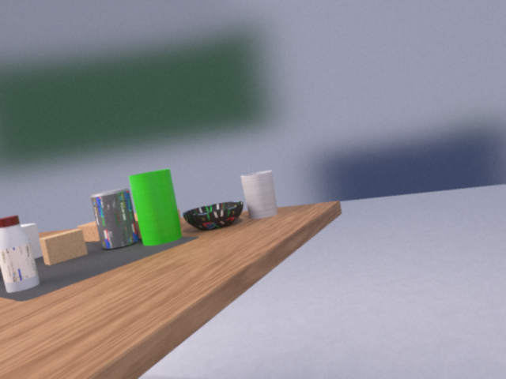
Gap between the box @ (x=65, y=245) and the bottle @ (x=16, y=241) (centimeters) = 11.3
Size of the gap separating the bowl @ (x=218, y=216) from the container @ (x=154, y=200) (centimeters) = 1.3
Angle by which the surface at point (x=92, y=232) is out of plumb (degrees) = 0
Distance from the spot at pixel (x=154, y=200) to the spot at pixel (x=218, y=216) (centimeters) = 12.4
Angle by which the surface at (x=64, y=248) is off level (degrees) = 90
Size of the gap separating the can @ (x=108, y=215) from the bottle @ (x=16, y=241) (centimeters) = 17.5
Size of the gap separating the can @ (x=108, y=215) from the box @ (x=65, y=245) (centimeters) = 2.8
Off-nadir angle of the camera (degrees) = 84
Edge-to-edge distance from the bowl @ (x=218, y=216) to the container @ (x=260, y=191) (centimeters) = 1.0
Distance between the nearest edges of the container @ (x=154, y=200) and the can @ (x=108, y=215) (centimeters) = 1.6
